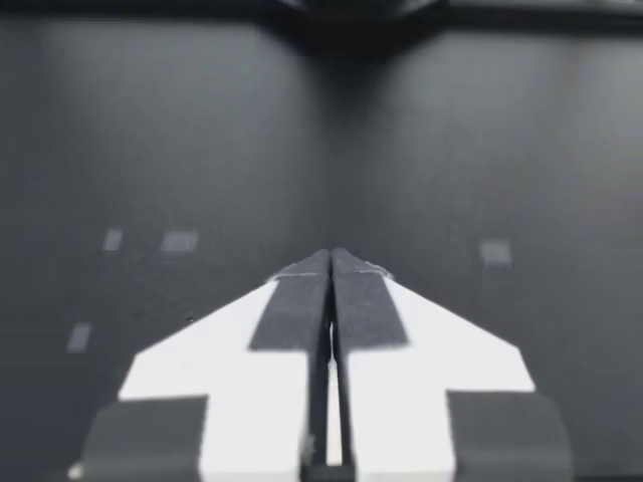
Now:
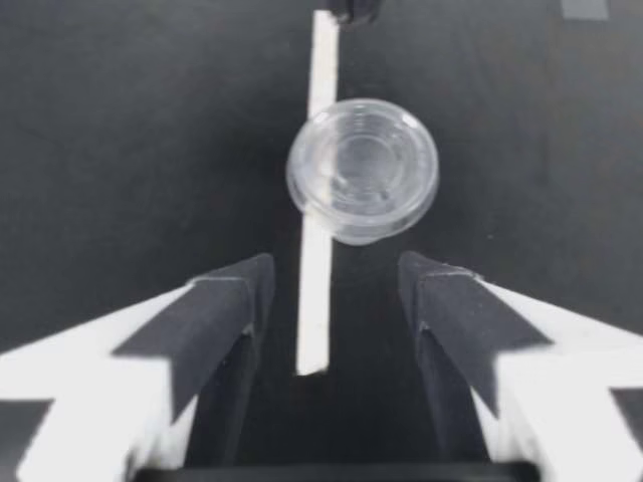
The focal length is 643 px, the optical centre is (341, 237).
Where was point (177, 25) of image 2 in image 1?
[253, 271]
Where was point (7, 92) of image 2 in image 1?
[154, 310]
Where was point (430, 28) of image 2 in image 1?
[403, 272]
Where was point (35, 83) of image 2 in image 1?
[170, 305]
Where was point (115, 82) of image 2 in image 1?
[217, 304]
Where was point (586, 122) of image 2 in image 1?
[497, 326]
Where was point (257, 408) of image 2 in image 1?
out of view
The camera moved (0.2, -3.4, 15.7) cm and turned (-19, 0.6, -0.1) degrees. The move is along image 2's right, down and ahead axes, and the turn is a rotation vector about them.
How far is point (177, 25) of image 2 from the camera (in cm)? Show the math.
Match in image 1: (253, 271)
Lens distortion: small
Without the rotation = (253, 271) rotated by (19, -0.6, 0.1) degrees = (243, 53)
Disparity in x = 243 - 177 = 66 px
Pixels from centre = 243 - 341 = -98 px
Depth = (focal length * move right - pixels from centre * move ahead) / disparity = (643 * 0.2 - (-98) * 15.7) / 66 = (128.6 - (-1538.6)) / 66 = 1667.2 / 66 = 25.3 cm
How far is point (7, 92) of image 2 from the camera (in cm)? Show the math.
Match in image 1: (154, 310)
Lens distortion: small
Without the rotation = (154, 310) rotated by (19, -0.6, 0.1) degrees = (143, 94)
Disparity in x = 143 - 7 = 136 px
Pixels from centre = 143 - 341 = -198 px
Depth = (focal length * move right - pixels from centre * move ahead) / disparity = (643 * 0.2 - (-198) * 15.7) / 136 = (128.6 - (-3108.6)) / 136 = 3237.2 / 136 = 23.8 cm
